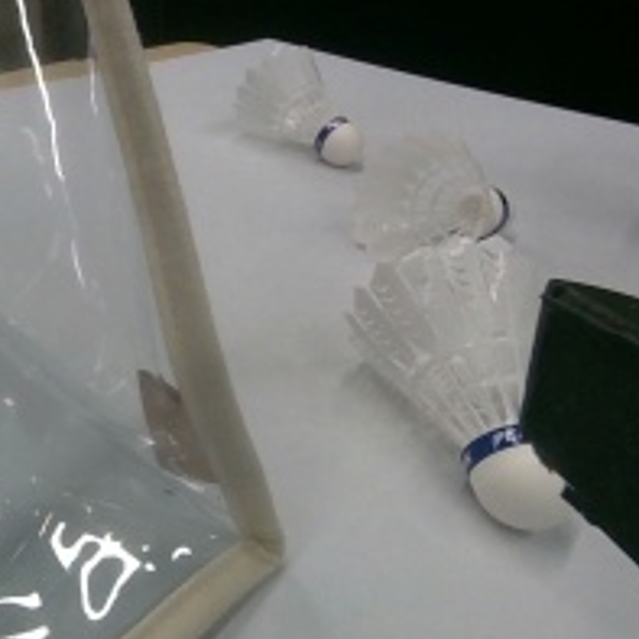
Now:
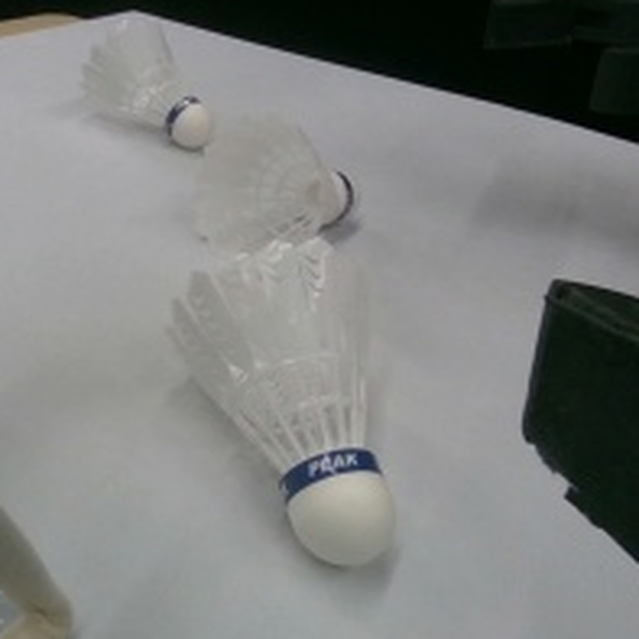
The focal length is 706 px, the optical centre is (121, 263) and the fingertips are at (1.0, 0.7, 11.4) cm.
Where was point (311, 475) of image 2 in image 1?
[496, 444]
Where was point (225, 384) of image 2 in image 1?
[407, 364]
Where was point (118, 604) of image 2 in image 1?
[320, 545]
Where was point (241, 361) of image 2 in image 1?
[425, 343]
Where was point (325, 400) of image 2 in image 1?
[507, 380]
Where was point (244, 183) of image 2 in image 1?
[401, 196]
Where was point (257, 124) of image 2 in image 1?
[419, 141]
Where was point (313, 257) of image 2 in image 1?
[492, 252]
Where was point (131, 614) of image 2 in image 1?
[332, 553]
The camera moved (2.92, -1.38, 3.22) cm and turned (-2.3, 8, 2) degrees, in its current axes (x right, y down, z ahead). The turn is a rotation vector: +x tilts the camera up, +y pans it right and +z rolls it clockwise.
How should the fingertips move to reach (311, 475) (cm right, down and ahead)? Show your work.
Match in image 1: (496, 444)
Lens distortion: small
Corrected for the turn = (496, 444) rotated by (2.3, -8, -2) degrees = (380, 393)
Disparity in y = 393 - 475 = -82 px
Pixels from centre = 393 - 263 = 130 px
Depth = (focal length * move down - pixels from centre * move ahead) / disparity = (706 * (-1.38) - 130 * 3.22) / (-82) = (-974.28 - 418.6) / (-82) = -1392.88 / (-82) = 17.0 cm
Right of the camera = (x - centre x) * depth / focal length = (311 - 121) * 17.0 / 706 = 4.6 cm
Down from the camera = (y - centre y) * depth / focal length = (475 - 263) * 17.0 / 706 = 5.1 cm
From the fingertips = (right, down, depth) - fingertips = (4.6, 5.1, 17.0) - (1.0, 0.7, 11.4) = (3.6, 4.4, 5.6) cm
Between the fingers? no
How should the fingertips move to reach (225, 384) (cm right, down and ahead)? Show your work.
Match in image 1: (407, 364)
Lens distortion: small
Corrected for the turn = (407, 364) rotated by (2.3, -8, -2) degrees = (299, 323)
Disparity in x = 299 - 225 = 74 px
Pixels from centre = 299 - 121 = 178 px
Depth = (focal length * move right - pixels from centre * move ahead) / disparity = (706 * 2.92 - 178 * 3.22) / 74 = (2061.52 - 573.16) / 74 = 1488.36 / 74 = 20.1 cm
Right of the camera = (x - centre x) * depth / focal length = (225 - 121) * 20.1 / 706 = 3.0 cm
Down from the camera = (y - centre y) * depth / focal length = (384 - 263) * 20.1 / 706 = 3.4 cm
From the fingertips = (right, down, depth) - fingertips = (3.0, 3.4, 20.1) - (1.0, 0.7, 11.4) = (2.0, 2.7, 8.7) cm
Between the fingers? no
